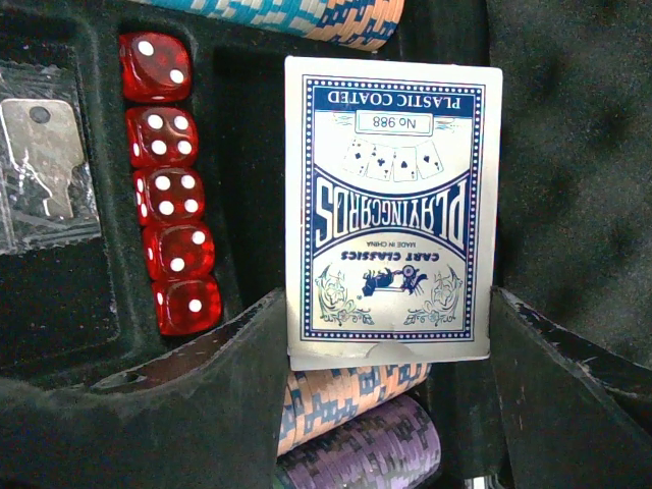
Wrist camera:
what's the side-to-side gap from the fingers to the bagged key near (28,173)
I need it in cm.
left 10.3 centimetres
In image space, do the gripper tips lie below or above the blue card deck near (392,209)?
below
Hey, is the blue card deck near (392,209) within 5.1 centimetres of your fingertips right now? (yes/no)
yes
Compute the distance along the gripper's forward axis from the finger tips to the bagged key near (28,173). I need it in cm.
about 1.2 centimetres
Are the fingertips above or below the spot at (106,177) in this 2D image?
below
